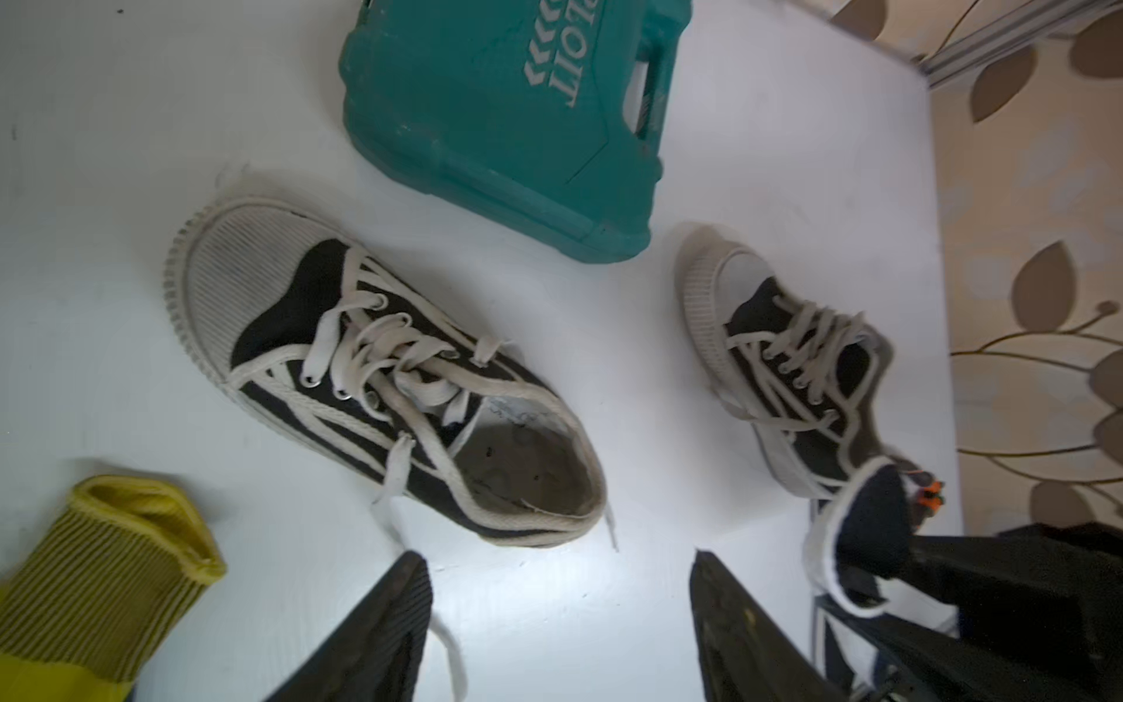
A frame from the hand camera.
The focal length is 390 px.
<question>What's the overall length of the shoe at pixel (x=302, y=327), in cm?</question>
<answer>about 22.0 centimetres</answer>
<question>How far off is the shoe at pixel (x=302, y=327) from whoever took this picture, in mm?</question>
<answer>about 180 millimetres</answer>
